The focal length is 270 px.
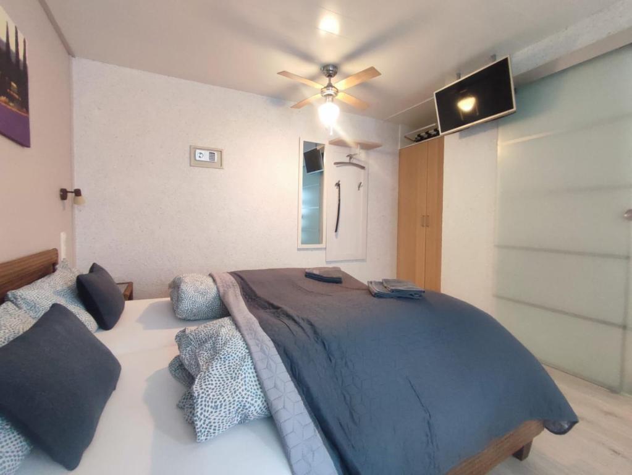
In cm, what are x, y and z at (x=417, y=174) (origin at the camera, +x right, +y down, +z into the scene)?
(132, -82, 356)

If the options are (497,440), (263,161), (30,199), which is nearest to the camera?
(497,440)

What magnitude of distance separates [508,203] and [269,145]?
2.50 meters

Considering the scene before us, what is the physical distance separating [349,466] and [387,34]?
2561mm

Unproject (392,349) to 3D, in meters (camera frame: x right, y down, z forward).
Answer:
(0.29, 0.43, 1.05)

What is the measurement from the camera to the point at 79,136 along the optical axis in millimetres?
2391

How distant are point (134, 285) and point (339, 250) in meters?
2.28

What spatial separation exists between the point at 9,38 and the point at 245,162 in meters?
1.85

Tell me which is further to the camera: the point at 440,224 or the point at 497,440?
the point at 440,224

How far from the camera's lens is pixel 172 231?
2729 millimetres

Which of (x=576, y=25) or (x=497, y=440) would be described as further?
(x=576, y=25)

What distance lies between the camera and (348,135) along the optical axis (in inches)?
141

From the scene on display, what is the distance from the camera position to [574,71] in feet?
6.82

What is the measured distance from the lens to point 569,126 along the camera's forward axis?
212 centimetres

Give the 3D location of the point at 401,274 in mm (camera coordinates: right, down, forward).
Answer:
(1210, 527, 3855)

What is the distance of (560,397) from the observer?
4.04ft

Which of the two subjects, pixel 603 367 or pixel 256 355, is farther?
pixel 603 367

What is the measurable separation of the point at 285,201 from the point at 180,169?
1137 mm

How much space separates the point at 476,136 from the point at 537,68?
70 cm

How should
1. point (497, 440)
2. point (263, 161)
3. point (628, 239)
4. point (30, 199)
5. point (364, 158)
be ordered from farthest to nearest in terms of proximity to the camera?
point (364, 158) > point (263, 161) > point (628, 239) > point (30, 199) > point (497, 440)

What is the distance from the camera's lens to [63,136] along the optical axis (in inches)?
83.6

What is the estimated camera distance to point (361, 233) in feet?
12.2

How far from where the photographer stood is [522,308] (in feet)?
8.00
